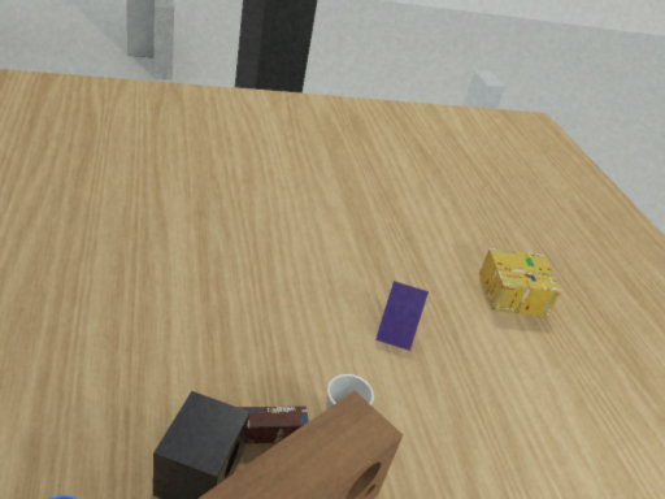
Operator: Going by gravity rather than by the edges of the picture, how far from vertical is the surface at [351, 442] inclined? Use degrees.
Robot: approx. 90 deg
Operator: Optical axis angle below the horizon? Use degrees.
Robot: approx. 37 deg
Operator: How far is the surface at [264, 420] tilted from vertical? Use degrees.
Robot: approx. 88 deg
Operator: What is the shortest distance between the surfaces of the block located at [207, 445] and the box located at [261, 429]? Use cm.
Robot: approx. 0.5 cm
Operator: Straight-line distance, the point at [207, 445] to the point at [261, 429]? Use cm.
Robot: approx. 7.9 cm
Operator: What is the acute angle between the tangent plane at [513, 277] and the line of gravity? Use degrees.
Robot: approx. 88 deg
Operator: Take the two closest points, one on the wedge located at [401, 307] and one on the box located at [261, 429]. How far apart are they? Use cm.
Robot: approx. 15.1 cm
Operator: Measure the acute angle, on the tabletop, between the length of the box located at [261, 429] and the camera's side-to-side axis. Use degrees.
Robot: approx. 9 deg
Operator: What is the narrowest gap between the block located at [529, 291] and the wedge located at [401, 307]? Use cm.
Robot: approx. 12.3 cm
